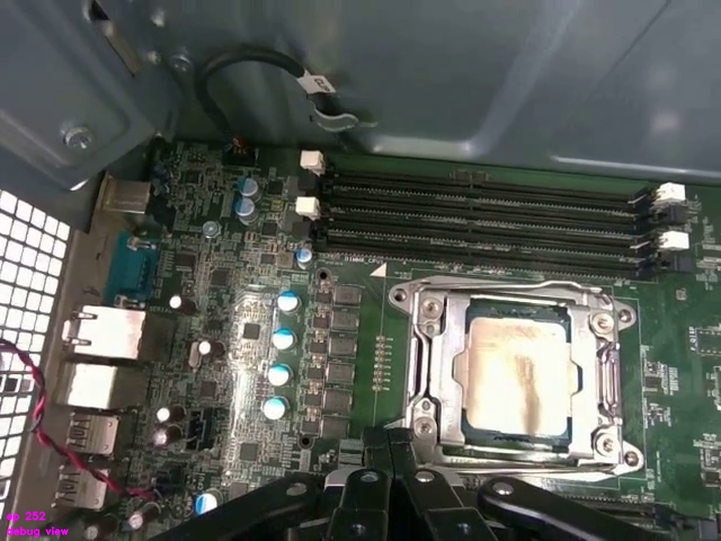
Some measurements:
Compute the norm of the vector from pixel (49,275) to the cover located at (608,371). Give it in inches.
8 inches.
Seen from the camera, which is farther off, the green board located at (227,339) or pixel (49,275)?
The green board located at (227,339).
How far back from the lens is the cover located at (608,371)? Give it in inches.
7 inches.
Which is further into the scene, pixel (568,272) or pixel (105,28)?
Pixel (568,272).
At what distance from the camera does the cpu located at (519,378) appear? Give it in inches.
7 inches.
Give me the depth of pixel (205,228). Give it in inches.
7 inches.
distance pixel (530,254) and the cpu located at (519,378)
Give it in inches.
2 inches.
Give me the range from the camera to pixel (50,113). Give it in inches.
5 inches.
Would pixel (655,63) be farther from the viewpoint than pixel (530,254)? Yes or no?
No.
